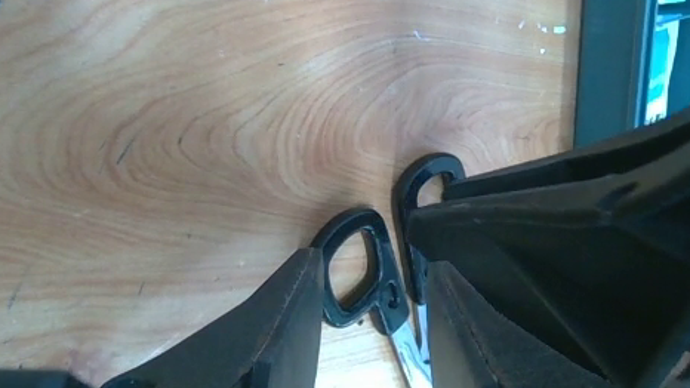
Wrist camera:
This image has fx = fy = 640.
**Question:** How far forward is the scissors at (382, 291), measured from the fingertips along where the gripper points? [cm] Reply in plain English.
**Answer:** 2.0 centimeters from the fingertips.

**Question:** For alignment with the scissors at (382, 291), what lateral step should the arm take? [cm] Reply in plain English.
**Answer:** It comes to 0.3 centimeters right.

